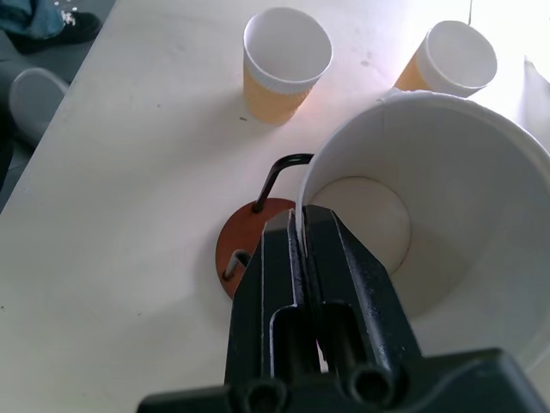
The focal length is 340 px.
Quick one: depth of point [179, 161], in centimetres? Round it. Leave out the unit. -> 30
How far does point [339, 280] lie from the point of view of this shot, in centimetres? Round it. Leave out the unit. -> 6
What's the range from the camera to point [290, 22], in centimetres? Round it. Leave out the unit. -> 28
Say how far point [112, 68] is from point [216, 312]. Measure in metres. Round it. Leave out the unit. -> 0.24
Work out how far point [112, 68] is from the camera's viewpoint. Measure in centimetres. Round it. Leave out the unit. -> 31
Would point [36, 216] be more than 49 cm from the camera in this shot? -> nope
